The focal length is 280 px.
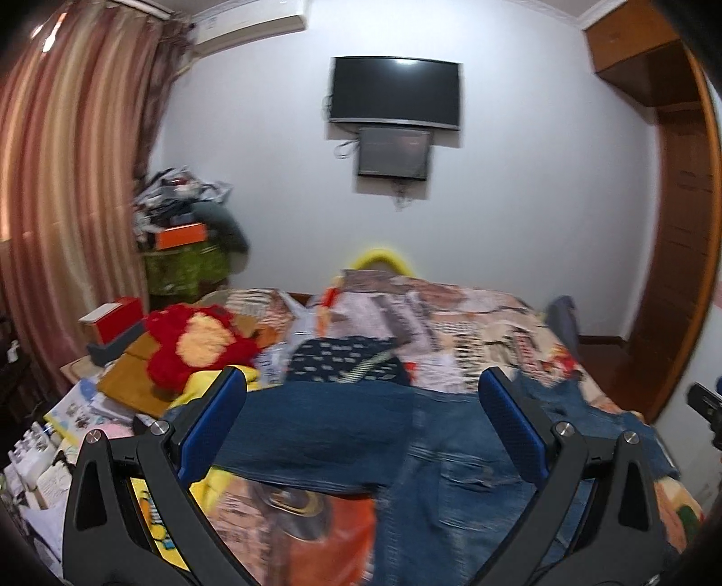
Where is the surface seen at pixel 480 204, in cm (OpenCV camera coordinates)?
(67.4, -48.8, 141.9)

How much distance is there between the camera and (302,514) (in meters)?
0.262

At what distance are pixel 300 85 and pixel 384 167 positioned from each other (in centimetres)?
74.3

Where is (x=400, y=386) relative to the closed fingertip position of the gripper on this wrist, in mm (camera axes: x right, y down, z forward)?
(62, 118, 293)

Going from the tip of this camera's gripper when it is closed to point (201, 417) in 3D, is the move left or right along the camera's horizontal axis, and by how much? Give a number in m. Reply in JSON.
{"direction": "left", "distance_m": 0.055}

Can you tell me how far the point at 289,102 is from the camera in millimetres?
1326

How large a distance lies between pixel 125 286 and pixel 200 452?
1723mm

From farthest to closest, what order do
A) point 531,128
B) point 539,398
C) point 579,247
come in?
point 579,247 → point 531,128 → point 539,398

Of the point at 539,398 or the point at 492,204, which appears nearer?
the point at 539,398

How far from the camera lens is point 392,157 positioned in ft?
4.345

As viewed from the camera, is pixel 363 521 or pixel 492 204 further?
pixel 492 204

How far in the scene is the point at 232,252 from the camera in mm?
1693

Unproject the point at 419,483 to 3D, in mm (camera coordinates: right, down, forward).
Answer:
(76, 253, 293)

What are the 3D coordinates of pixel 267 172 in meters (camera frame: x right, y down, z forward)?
(-0.567, -0.713, 1.494)

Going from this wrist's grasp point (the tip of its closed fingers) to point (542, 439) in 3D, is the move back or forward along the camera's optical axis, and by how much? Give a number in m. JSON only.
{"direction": "back", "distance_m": 0.067}

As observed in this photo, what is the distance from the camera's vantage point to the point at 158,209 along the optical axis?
1.240 m

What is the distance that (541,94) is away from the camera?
110.2cm

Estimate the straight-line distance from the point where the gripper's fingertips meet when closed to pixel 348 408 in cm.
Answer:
26.5

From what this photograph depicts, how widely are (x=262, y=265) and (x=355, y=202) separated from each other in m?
0.716

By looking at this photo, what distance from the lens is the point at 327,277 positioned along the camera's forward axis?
1682mm

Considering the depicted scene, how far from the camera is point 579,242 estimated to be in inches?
54.54

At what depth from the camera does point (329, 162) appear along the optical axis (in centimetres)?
144.3

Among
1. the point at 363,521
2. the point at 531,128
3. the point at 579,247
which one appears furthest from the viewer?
the point at 579,247

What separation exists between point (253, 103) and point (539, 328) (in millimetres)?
1884

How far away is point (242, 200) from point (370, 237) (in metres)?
0.838

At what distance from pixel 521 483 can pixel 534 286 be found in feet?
5.212
